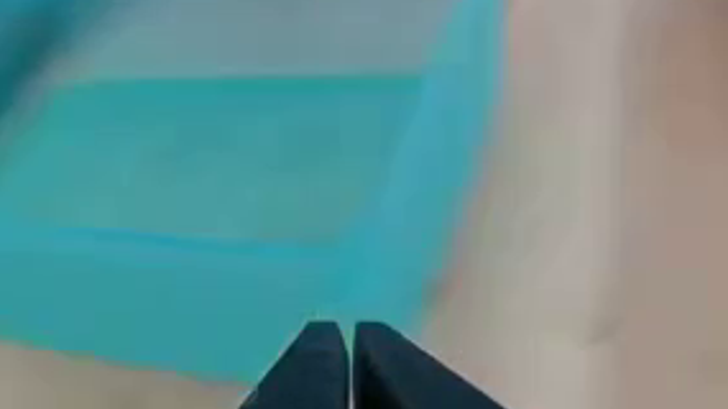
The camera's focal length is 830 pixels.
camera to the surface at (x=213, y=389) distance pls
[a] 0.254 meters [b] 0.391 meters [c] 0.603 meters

[a]

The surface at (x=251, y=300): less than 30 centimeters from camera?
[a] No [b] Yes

[b]

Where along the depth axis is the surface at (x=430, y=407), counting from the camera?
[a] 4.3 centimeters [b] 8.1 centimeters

[b]

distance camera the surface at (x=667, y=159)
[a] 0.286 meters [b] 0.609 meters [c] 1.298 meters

[a]

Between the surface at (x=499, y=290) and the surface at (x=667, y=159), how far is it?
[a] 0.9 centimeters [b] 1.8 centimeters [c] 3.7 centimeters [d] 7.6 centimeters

[d]

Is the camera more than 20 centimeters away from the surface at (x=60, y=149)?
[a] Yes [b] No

[a]

